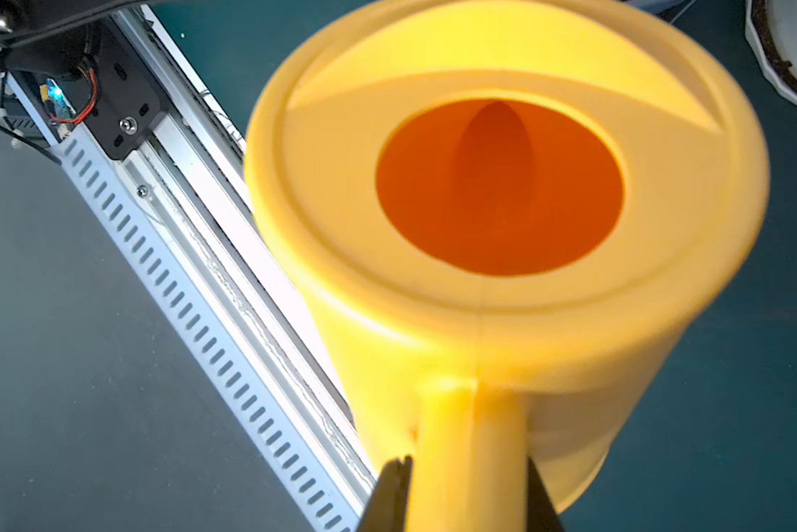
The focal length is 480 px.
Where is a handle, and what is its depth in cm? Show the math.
Position in the image: (465, 515)
Opposite edges: (405, 527), (525, 530)
Size in pixels = sqrt((525 - 405)^2 + (530 - 527)^2) = 120 px
Actual size: about 1.4 cm
Depth = focal length * actual size / size in pixels = 480 * 1.4 / 120 = 5.6 cm
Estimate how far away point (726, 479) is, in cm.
31.8
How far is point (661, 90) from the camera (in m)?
0.090
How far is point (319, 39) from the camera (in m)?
0.095
